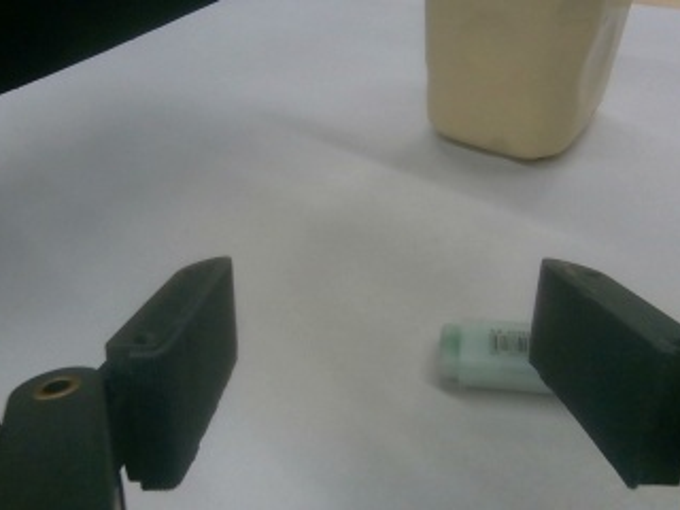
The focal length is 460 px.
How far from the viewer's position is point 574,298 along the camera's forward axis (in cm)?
8.6

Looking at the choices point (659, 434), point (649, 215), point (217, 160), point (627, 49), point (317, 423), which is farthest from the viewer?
point (627, 49)

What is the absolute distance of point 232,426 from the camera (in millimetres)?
172

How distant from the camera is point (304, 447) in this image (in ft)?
0.535

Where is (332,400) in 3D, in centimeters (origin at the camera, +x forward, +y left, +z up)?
(17.4, 0.3, -5.5)

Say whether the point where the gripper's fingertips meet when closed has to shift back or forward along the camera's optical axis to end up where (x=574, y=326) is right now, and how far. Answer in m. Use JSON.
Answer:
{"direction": "back", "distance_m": 0.027}

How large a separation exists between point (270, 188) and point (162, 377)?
0.213 m

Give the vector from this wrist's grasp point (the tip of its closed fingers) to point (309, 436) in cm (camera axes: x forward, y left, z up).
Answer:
(5.3, 2.0, -5.9)

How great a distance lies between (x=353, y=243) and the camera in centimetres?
23.0

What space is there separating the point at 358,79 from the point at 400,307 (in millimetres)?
216

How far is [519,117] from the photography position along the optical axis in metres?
0.233

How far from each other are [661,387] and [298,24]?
45.7 cm

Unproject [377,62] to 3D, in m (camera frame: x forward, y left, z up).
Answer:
(0.366, -0.030, 0.153)

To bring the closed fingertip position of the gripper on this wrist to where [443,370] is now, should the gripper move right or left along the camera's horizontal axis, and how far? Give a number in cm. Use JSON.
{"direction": "right", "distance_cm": 2.9}

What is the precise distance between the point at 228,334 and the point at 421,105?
0.259 meters

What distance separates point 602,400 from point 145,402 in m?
0.074

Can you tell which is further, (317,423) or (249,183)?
(249,183)

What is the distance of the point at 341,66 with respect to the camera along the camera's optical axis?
0.369m

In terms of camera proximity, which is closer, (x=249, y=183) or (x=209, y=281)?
(x=209, y=281)

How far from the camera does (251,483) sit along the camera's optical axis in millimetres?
157

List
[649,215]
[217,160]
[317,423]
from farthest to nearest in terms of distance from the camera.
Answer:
[217,160] > [649,215] > [317,423]

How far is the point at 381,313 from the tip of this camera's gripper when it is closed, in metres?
0.088

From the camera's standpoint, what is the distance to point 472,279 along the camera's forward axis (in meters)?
0.204

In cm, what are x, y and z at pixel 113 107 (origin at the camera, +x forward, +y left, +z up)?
(37.3, 18.3, 12.0)

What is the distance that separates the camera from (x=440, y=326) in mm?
190

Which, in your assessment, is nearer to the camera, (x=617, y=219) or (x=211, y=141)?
(x=617, y=219)

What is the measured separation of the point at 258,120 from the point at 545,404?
0.258 m
